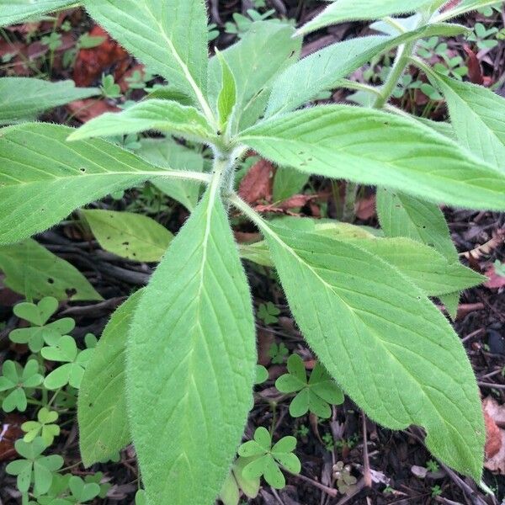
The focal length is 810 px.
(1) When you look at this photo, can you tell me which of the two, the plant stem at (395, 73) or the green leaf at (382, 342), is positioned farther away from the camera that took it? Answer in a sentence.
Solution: Of the plant stem at (395, 73) and the green leaf at (382, 342), the one sitting further away is the plant stem.
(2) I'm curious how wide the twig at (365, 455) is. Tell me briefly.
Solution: The twig at (365, 455) is approximately 0.1 inches in width.
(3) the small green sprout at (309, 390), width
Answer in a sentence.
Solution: The real width of the small green sprout at (309, 390) is roughly 1.1 inches.
